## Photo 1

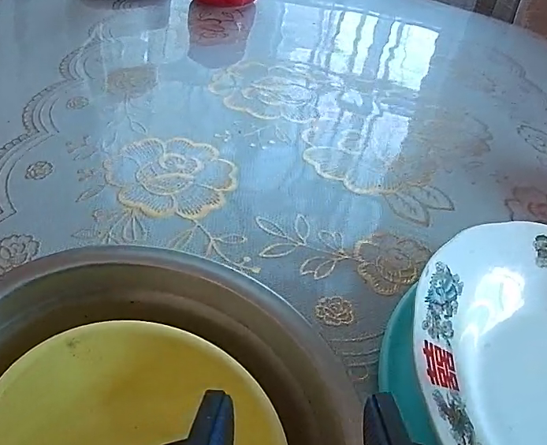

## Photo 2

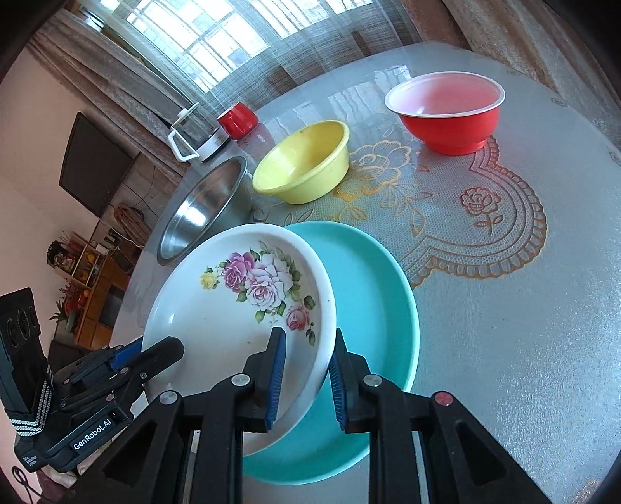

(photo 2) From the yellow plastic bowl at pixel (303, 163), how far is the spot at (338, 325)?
They're about 0.204 m apart.
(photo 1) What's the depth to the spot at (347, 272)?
I'd estimate 0.280 m.
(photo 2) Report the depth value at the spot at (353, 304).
0.153 m or so.
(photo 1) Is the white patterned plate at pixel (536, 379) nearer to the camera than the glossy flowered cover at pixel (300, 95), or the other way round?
The white patterned plate is closer.
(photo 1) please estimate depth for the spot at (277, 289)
About 0.262 m from the camera.
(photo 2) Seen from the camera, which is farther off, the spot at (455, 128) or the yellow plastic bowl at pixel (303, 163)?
I'd go with the yellow plastic bowl at pixel (303, 163).
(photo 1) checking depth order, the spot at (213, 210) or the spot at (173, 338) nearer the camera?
The spot at (173, 338) sits closer.
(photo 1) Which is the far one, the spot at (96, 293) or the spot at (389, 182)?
The spot at (389, 182) sits farther back.
